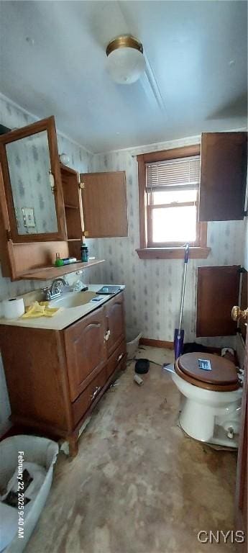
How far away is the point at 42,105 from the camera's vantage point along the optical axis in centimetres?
141

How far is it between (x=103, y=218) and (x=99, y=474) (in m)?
1.88

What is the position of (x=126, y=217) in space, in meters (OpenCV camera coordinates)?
(0.02, -0.56, 2.04)

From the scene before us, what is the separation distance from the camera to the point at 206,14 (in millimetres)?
855

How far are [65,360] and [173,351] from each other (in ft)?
5.02

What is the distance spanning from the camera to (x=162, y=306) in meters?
2.40

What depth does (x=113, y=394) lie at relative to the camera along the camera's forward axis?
69.8 inches

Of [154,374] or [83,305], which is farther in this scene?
[154,374]

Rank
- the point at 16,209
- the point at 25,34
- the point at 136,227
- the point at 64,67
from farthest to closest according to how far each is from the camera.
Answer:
the point at 136,227 > the point at 16,209 > the point at 64,67 > the point at 25,34

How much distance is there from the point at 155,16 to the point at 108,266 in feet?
6.33

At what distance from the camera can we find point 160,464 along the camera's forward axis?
1221mm

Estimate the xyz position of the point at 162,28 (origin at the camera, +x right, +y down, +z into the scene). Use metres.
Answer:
(0.16, -1.05, 0.91)

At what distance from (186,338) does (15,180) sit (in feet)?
7.05

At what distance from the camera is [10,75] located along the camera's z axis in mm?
1139

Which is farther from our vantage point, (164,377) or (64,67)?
(164,377)

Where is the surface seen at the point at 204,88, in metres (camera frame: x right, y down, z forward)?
(0.49, -1.15, 1.31)

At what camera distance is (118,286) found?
2.01 meters

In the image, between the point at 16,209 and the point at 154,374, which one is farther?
the point at 154,374

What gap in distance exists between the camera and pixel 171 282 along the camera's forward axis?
231 cm

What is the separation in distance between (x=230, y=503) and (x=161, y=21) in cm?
218

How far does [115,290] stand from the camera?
186 centimetres

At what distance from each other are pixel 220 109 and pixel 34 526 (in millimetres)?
2647

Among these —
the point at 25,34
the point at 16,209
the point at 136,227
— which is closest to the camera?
the point at 25,34
